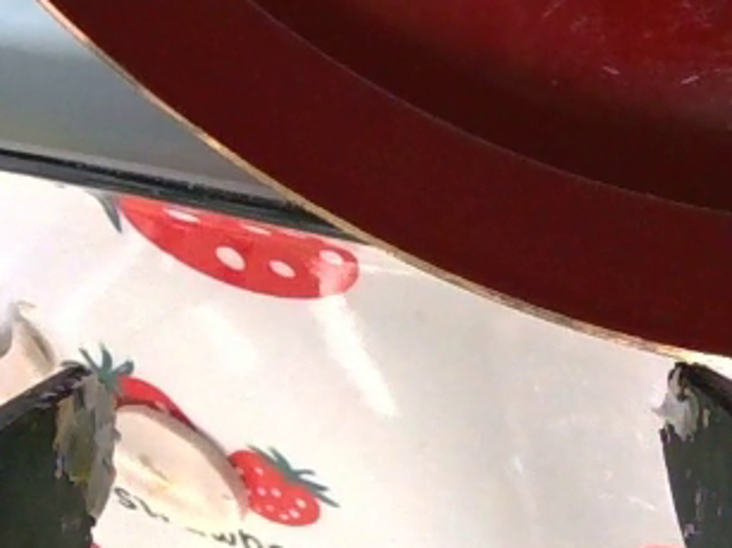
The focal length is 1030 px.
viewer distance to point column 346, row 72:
18.3 cm
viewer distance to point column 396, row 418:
25.1 cm
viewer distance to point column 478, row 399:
23.0 cm
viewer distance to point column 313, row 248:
22.3 cm
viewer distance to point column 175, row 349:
28.2 cm
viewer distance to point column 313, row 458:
28.4 cm
